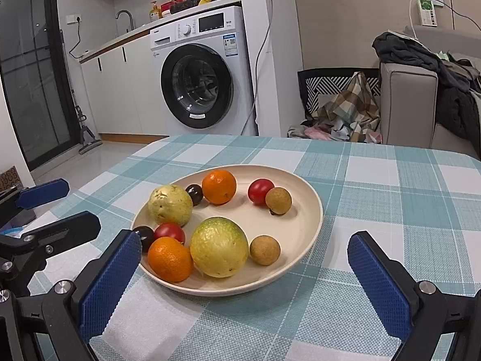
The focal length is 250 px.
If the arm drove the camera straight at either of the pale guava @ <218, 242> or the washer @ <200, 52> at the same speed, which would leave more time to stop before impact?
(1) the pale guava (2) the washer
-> 2
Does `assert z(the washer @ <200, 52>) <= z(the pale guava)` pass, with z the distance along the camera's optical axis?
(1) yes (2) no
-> 2
